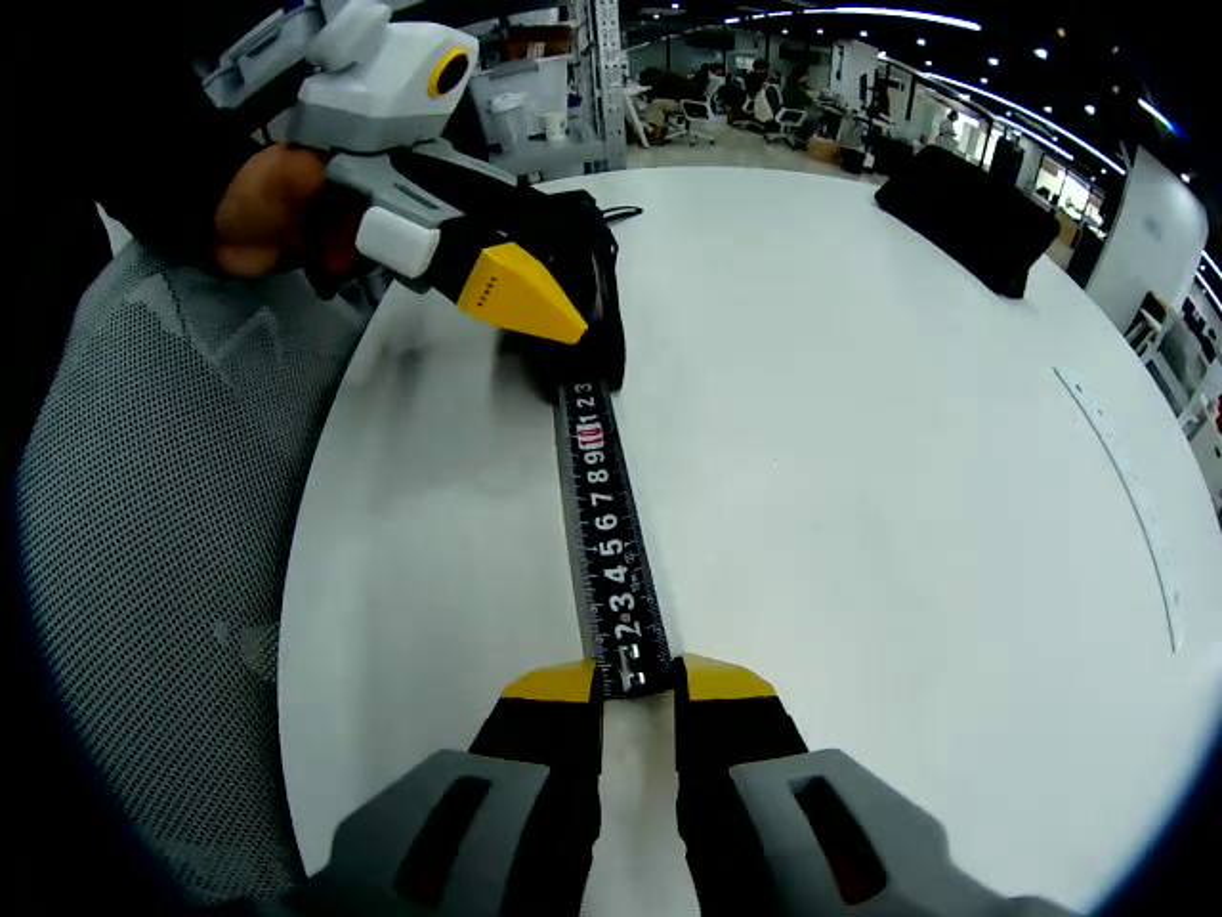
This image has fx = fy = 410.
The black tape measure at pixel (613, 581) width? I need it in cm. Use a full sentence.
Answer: The breadth of the black tape measure at pixel (613, 581) is about 2.4 centimeters.
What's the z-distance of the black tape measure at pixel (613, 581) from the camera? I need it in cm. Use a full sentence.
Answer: From the lens, the black tape measure at pixel (613, 581) is about 12.9 centimeters away.
